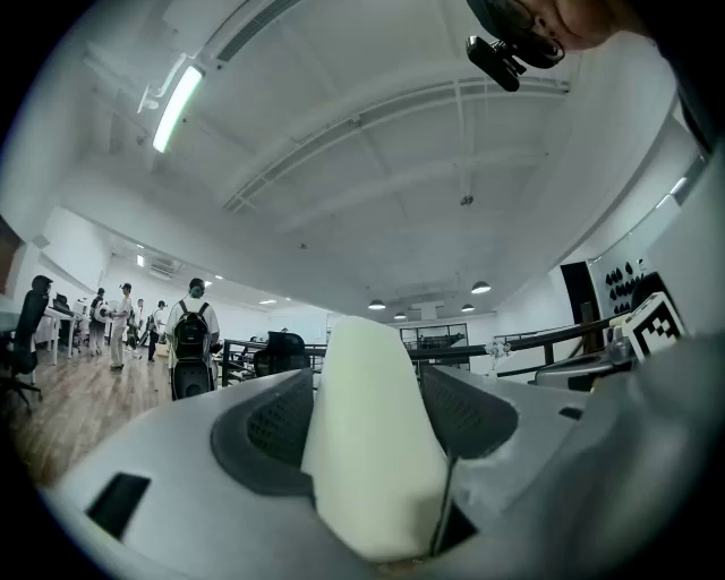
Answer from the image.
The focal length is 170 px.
Input: Camera-wise, the spot at (316, 237) or the spot at (365, 164), which is closer?
Output: The spot at (365, 164).
Input: Range to the spot at (380, 194)?
Output: 2.74 metres.
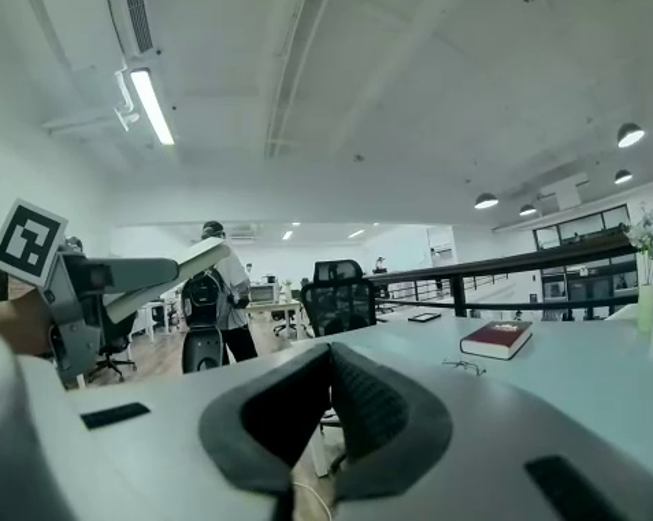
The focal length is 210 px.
Input: Camera-wise, the spot at (144, 174) or the spot at (441, 167), which is closer?
Output: The spot at (144, 174).
Input: Range to the spot at (436, 171)?
Output: 4.11 metres.
